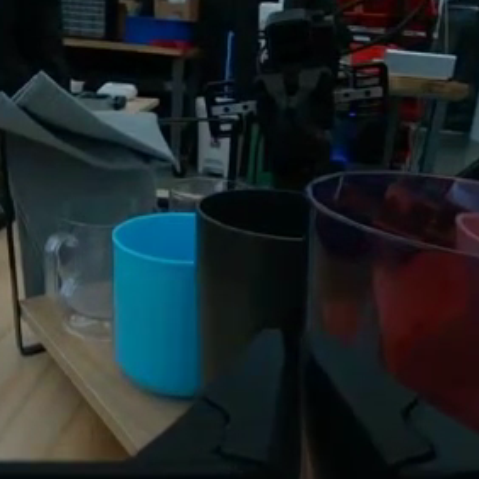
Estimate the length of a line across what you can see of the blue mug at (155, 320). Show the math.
Real span ≈ 10.9 cm
Endpoints: (151, 215), (159, 393)
Apparent span = sqrt((159 - 151)^2 + (393 - 215)^2) = 178 px
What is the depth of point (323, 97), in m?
0.533
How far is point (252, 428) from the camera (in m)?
0.066
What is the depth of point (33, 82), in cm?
33.2
